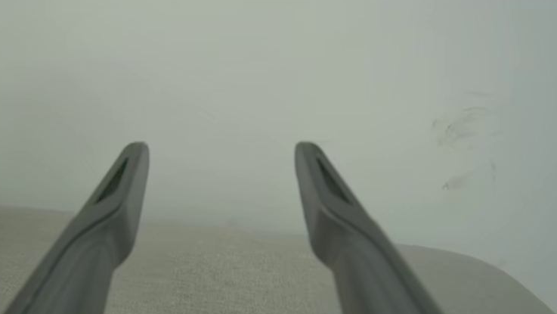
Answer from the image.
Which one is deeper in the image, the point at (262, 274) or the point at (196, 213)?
The point at (196, 213) is more distant.
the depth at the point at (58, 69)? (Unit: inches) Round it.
Roughly 20 inches from the viewpoint.
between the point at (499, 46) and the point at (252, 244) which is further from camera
My answer is the point at (499, 46).
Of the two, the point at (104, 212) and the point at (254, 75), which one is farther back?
the point at (254, 75)
